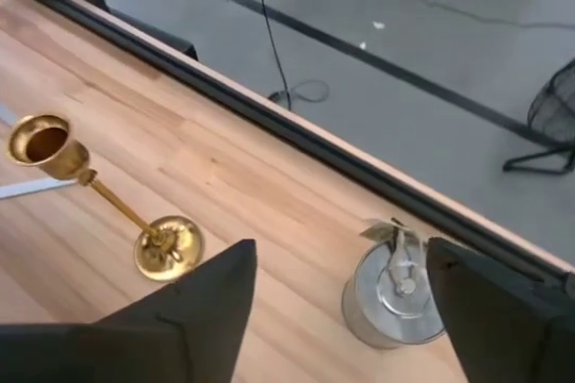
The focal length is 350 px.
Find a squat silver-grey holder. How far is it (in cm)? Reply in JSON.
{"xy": [391, 314], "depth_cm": 24.5}
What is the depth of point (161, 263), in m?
0.332
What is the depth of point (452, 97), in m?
1.527
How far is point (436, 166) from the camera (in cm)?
137.2
